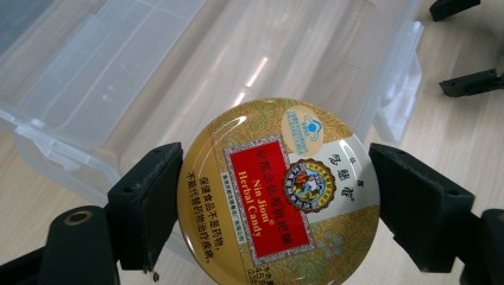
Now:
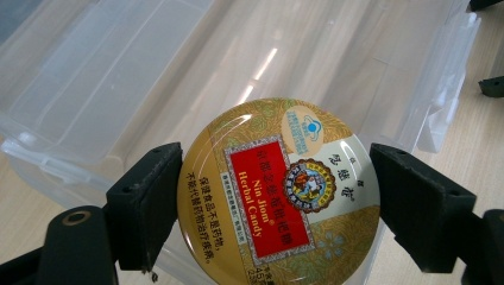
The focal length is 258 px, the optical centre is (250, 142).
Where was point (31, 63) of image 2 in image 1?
[32, 69]
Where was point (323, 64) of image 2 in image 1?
[302, 69]
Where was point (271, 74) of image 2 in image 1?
[254, 77]
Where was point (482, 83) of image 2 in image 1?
[442, 84]
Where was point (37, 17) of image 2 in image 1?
[38, 27]
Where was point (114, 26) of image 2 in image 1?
[110, 35]
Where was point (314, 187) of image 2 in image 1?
moved
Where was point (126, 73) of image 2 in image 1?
[121, 77]
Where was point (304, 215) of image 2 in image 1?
moved
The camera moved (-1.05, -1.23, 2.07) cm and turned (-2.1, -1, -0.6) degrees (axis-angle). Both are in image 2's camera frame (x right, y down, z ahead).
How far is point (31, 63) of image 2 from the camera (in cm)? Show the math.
Same point in image 1: (32, 69)
Lens distortion: small
Corrected for the turn = (32, 69) rotated by (2.1, 1, 0.6) degrees = (38, 58)
Shift in x = 38 - 31 = 7 px, too small to triangulate
Estimated depth ≈ 26.7 cm
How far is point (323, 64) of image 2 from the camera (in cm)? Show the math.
Same point in image 1: (302, 69)
Lens distortion: small
Corrected for the turn = (302, 69) rotated by (2.1, 1, 0.6) degrees = (308, 59)
Shift in x = 308 - 323 = -15 px
Pixels from centre = 308 - 250 = 58 px
Depth = (focal length · move right - pixels from centre · move ahead) / shift = (258 · (-1.05) - 58 · 2.07) / (-15) = (-270.9 - 120.06) / (-15) = -390.96 / (-15) = 26.1 cm
